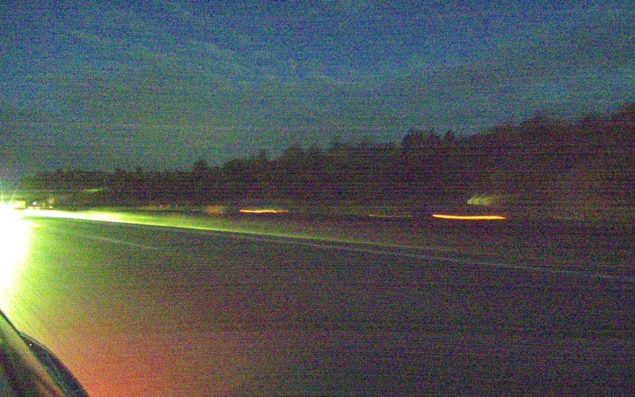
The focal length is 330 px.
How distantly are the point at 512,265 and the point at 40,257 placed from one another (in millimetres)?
12203

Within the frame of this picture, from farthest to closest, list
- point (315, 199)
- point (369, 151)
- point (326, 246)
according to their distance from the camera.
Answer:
1. point (369, 151)
2. point (315, 199)
3. point (326, 246)

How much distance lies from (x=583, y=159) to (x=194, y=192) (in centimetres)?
6034

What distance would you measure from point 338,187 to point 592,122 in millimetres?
31781

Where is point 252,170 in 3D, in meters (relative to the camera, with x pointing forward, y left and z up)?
(60.30, 10.91, 4.76)

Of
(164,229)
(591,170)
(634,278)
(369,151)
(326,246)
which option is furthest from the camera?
(369,151)

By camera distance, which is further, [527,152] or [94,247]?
[527,152]

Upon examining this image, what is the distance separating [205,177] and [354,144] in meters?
33.5

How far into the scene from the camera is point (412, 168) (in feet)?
135

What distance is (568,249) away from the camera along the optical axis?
7.47m

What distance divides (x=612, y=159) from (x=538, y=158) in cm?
727

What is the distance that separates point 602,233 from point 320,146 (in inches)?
2610

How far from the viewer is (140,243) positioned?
12171 mm

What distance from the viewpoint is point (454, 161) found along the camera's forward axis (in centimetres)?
3374

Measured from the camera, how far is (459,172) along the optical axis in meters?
32.9

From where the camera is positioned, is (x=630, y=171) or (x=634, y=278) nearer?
(x=634, y=278)

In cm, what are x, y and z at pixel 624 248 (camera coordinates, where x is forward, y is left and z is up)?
(692, -654, -104)

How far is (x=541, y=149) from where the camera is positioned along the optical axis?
32589mm

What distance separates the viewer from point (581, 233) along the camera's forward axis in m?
7.40

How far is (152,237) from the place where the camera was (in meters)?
14.6

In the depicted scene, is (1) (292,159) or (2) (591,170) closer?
(2) (591,170)

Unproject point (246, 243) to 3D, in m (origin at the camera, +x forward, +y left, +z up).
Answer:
(11.56, 2.30, -1.59)

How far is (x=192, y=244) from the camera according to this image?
1174cm
